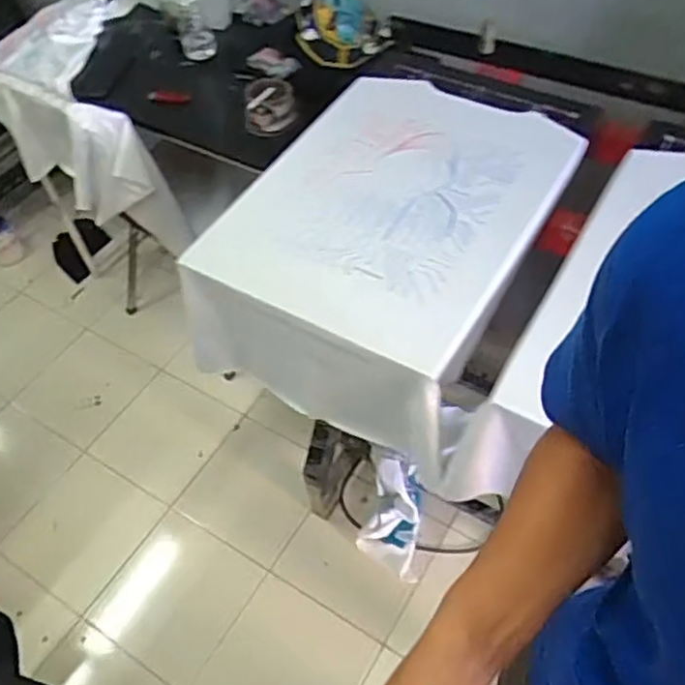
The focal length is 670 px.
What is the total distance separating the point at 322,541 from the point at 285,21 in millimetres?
1218

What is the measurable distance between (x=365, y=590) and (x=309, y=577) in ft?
0.454

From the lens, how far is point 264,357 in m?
0.993

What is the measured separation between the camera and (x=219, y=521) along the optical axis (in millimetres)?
1763

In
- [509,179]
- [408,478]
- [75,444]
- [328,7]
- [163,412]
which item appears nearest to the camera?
[509,179]

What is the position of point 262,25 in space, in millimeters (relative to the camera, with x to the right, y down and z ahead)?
(-185, -733, 1541)

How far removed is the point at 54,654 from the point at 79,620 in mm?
86

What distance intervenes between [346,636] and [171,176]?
1146mm

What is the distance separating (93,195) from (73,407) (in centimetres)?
78.0

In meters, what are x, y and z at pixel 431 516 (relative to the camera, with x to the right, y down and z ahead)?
(0.221, 0.430, 1.650)

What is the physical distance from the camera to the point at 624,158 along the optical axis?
1011 mm

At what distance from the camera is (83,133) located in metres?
1.330

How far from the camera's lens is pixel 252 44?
1.533 meters

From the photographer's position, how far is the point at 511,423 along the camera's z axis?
30.57 inches

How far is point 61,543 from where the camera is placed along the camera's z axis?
167.1cm

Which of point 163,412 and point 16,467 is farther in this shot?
point 16,467

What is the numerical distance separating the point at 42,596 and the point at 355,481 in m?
0.810

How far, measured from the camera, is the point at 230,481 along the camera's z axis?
1769 millimetres

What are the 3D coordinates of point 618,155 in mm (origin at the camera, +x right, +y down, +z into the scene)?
(437, -296, 1053)

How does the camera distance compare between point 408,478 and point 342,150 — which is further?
point 408,478

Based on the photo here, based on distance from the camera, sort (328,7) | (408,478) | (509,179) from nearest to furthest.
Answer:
1. (509,179)
2. (328,7)
3. (408,478)

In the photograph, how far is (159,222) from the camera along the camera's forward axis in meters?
1.557

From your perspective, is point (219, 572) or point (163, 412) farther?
point (163, 412)
